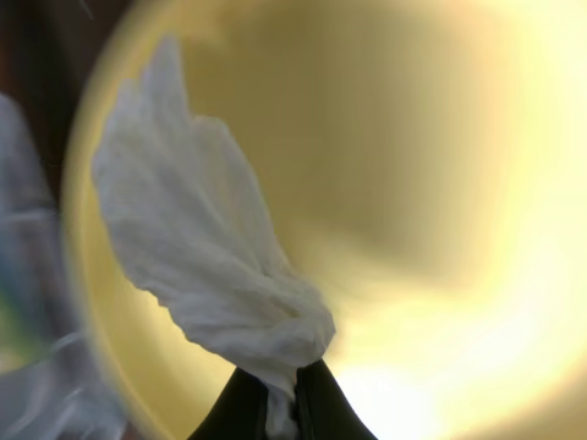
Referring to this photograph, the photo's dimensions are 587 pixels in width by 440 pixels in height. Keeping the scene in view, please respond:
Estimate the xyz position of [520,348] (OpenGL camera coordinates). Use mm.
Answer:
(74, -42, -132)

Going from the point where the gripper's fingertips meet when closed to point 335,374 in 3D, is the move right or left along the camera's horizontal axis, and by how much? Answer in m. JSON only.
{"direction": "right", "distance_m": 0.019}

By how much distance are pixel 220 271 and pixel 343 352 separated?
59 mm

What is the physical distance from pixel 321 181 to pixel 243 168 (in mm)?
26

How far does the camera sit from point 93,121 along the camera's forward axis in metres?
0.12

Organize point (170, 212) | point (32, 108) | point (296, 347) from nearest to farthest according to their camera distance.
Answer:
point (296, 347) → point (170, 212) → point (32, 108)

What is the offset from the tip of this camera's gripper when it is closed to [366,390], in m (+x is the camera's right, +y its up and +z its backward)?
(0.029, -0.024, -0.040)

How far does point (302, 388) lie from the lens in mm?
68

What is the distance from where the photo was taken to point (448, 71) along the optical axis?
0.12 metres

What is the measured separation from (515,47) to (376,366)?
10.9 cm

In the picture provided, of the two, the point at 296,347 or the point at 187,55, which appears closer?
the point at 296,347

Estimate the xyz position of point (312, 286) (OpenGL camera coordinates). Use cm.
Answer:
(0.6, -2.2, -13.2)

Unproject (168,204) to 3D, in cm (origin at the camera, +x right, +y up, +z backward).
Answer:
(-3.4, 0.4, -10.8)

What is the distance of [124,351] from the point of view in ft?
0.44

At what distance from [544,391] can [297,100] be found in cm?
12.4

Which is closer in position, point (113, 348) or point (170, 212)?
point (170, 212)

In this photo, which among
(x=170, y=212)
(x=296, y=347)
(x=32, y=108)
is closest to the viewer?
(x=296, y=347)

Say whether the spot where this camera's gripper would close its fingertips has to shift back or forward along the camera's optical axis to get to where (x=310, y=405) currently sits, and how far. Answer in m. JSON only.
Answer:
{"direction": "back", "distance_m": 0.032}

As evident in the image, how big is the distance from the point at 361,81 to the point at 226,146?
47 mm

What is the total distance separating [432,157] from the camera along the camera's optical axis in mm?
127

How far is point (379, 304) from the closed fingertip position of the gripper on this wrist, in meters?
0.05

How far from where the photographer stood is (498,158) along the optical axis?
4.98 inches

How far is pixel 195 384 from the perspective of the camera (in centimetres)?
14.0

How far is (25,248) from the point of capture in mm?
132

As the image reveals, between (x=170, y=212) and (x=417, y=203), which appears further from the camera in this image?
(x=417, y=203)

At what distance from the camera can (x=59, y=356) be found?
0.14 m
